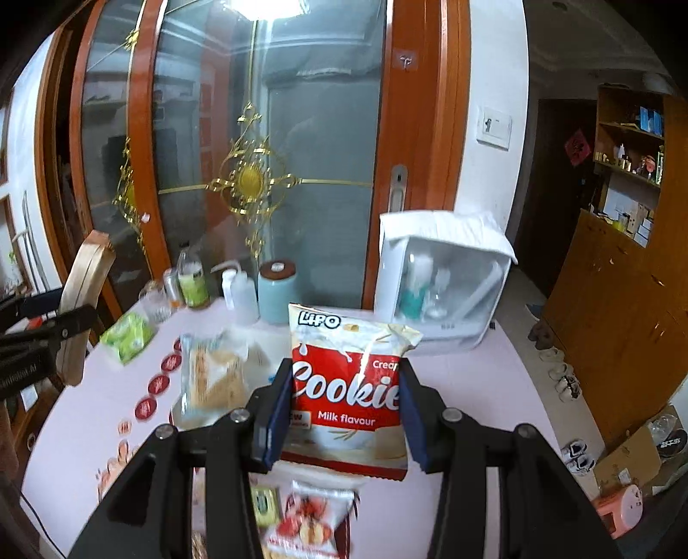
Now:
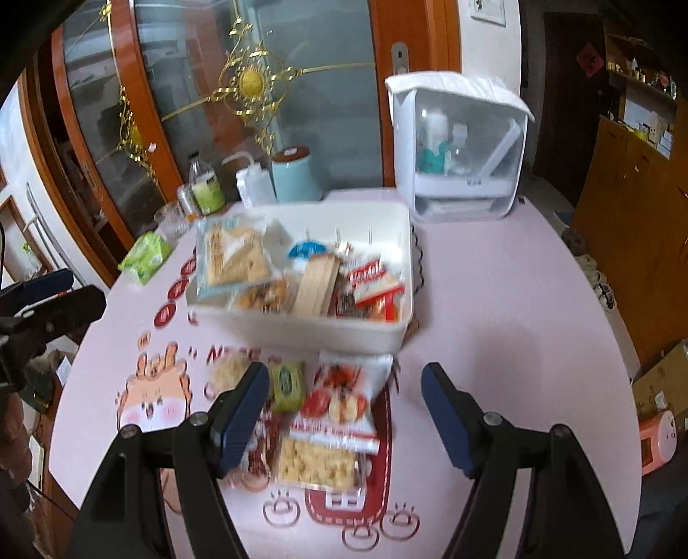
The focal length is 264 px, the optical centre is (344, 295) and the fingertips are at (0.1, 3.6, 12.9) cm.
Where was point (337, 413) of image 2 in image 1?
[306, 536]
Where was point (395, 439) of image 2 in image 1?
[352, 552]
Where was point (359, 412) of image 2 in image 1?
[325, 537]
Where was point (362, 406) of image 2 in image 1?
[327, 534]
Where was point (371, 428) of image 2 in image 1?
[334, 550]
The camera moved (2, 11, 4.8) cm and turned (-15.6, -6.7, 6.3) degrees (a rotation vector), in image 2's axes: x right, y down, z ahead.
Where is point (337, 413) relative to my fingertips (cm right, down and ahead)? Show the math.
Match in image 1: (306, 536)
Lens distortion: too large to triangulate
Depth ≈ 24.5 cm
Right of the camera ≈ -0.7 cm
Down from the camera ≈ 11.7 cm
Offset = (right, down, depth) - fingertips = (-0.7, 11.7, 24.5) - (0.1, 3.6, 12.9) = (-0.8, 8.1, 11.6) cm
Is that point where the fingertips would close? no
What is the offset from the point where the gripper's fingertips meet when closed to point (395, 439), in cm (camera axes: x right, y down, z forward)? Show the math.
Match in image 1: (352, 552)
Lens distortion: too large to triangulate
Depth ≈ 25.7 cm
Right of the camera ≈ 5.7 cm
Down from the camera ≈ 15.9 cm
Offset = (right, down, depth) - fingertips = (5.7, 15.9, 25.7) - (0.1, 3.6, 12.9) = (5.6, 12.3, 12.8) cm
Is that point where the fingertips would close? no
